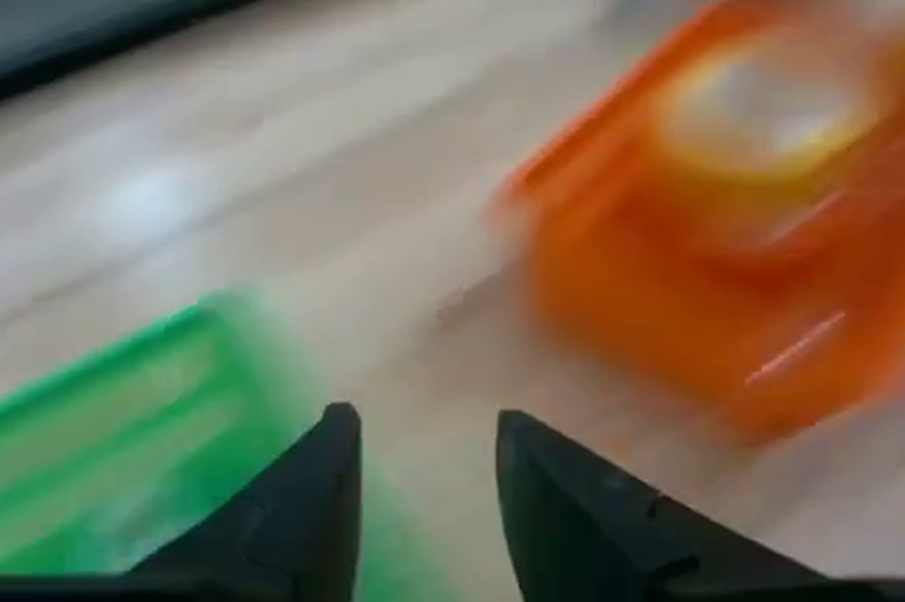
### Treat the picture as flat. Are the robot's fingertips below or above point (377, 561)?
above

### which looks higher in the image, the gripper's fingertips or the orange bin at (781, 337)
the orange bin at (781, 337)

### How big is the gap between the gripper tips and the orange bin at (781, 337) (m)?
0.175

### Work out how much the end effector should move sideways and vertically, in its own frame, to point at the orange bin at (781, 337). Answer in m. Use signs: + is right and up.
0.129, -0.027

